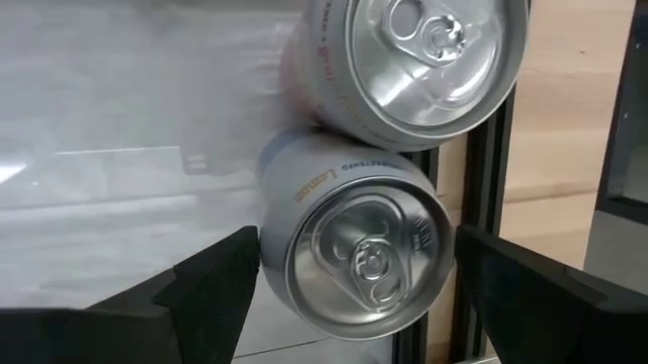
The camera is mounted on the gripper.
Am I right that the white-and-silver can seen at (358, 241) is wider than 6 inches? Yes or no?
No
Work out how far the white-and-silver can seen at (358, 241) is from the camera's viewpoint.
3.8 inches
